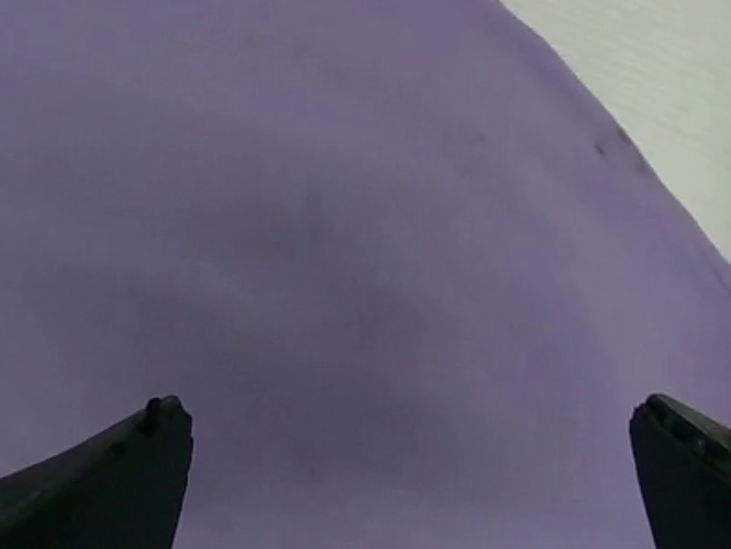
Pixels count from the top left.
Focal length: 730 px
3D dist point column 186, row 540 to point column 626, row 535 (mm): 160
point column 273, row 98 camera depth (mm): 259
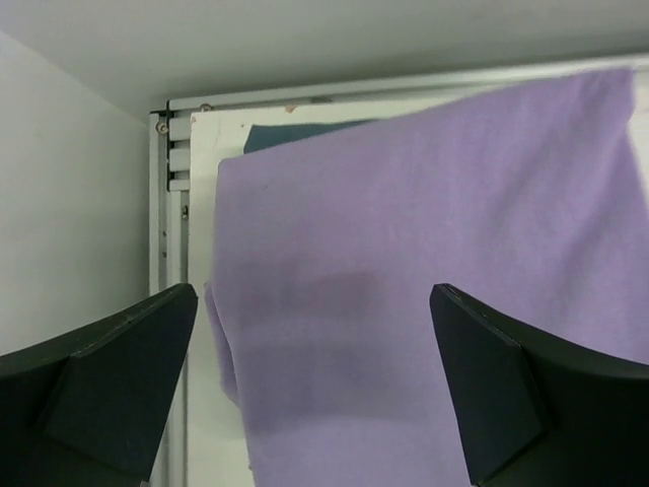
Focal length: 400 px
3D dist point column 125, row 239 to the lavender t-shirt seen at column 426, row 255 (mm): 345
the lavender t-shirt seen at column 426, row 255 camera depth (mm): 228
